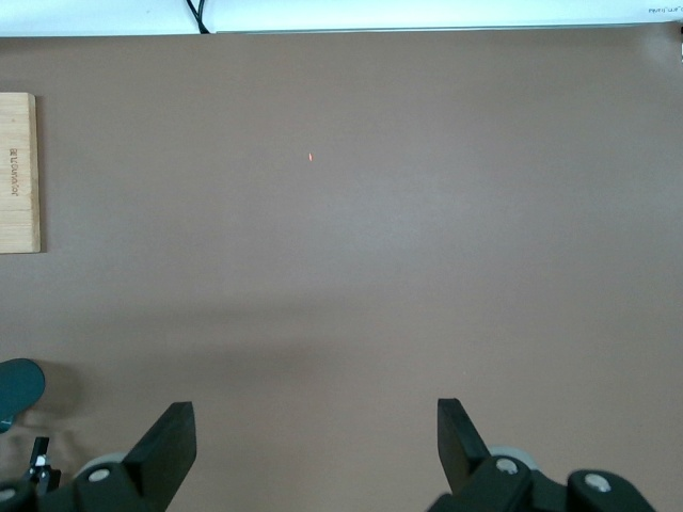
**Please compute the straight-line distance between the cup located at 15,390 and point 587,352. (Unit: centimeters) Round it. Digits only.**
84

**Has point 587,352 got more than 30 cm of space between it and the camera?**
Yes

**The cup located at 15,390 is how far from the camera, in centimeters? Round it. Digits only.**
56

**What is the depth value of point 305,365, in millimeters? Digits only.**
635

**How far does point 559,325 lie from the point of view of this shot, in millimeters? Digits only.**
644

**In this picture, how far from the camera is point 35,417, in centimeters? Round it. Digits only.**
63

